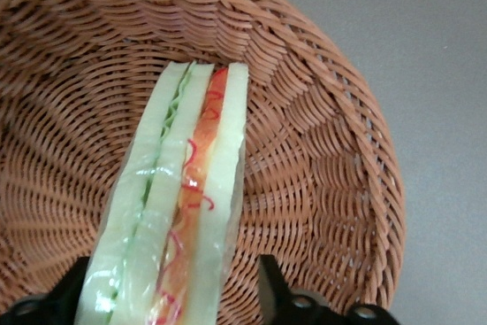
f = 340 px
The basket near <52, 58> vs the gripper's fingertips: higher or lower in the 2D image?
In the 2D image, the basket near <52, 58> appears higher than the gripper's fingertips.

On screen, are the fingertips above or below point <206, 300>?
In the picture, the fingertips are above point <206, 300>.

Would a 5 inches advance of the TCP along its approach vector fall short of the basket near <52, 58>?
No

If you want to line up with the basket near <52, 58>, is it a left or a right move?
Left, that's it.

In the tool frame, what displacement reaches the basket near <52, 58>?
You'd move 3.6 inches to the left, 4.0 inches up and 2.4 inches forward.

